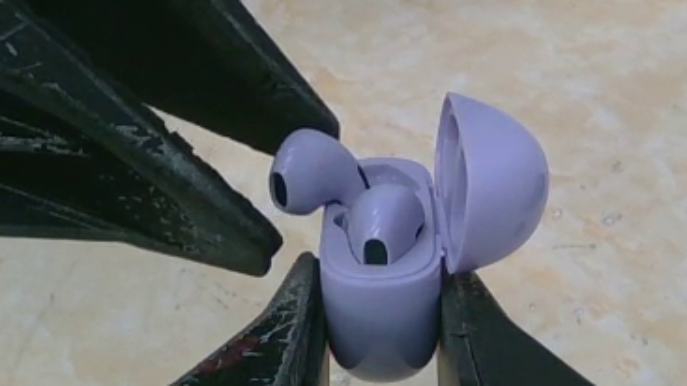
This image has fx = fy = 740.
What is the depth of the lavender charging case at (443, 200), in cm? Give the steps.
True span ≈ 4.8 cm
Endpoints: (330, 341), (510, 118)
Span in the image = √((510 - 330)² + (341 - 118)²) = 287 px
Depth = focal length · true span / span in the image = 740 · 4.8 / 287 = 12.4 cm
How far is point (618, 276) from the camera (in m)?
0.318
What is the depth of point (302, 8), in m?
0.510
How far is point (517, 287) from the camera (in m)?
0.317
